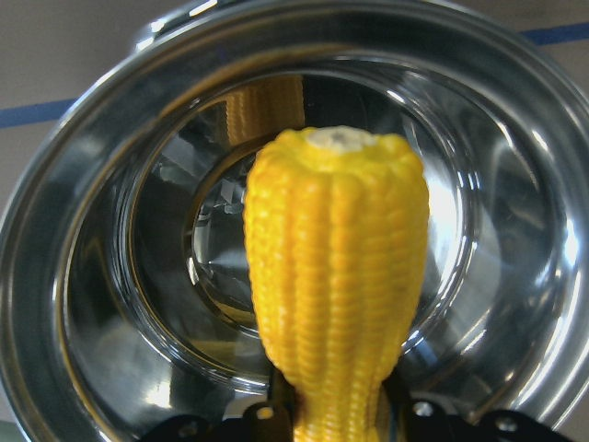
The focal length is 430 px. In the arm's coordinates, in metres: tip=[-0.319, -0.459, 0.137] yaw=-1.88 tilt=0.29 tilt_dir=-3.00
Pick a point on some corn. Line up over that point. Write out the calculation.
Corn: pixel (336, 215)
Going straight down, the gripper lands at: (329, 375)
Error right in the picture ≈ -0.007 m
Error up in the picture ≈ 0.077 m
Picture right, in the arm's axes = (cos(yaw), sin(yaw)) = (cos(-1.88), sin(-1.88)) = (-0.304, -0.953)
Picture up, in the arm's axes = (-sin(yaw), cos(yaw)) = (0.953, -0.304)
Move = error right × picture right + error up × picture up = -0.007 × (-0.304, -0.953) + 0.077 × (0.953, -0.304) = (0.076, -0.017) m
New position = tip + move = (-0.319, -0.459) + (0.076, -0.017) = (-0.243, -0.476) m
Length of the move = √(0.076² + (-0.017)²) = 0.078 m
Lined up to begin with (within 0.02 m)? 0.078 ≥ 0.02, so no
